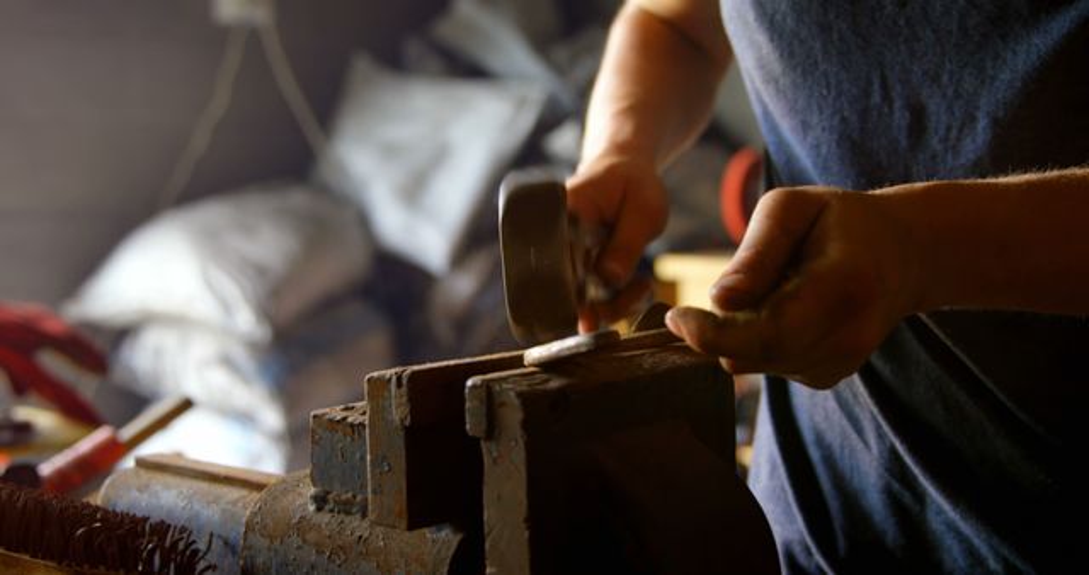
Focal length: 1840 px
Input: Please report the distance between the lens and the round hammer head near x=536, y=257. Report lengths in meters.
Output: It's 0.976 meters away.
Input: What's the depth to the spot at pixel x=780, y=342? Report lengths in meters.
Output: It's 0.838 meters away.
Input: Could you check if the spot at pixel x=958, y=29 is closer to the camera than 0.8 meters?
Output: no
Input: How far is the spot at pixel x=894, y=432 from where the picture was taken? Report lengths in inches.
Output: It's 44.2 inches away.
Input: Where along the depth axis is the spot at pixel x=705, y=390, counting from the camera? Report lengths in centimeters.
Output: It's roughly 94.6 centimeters from the lens.
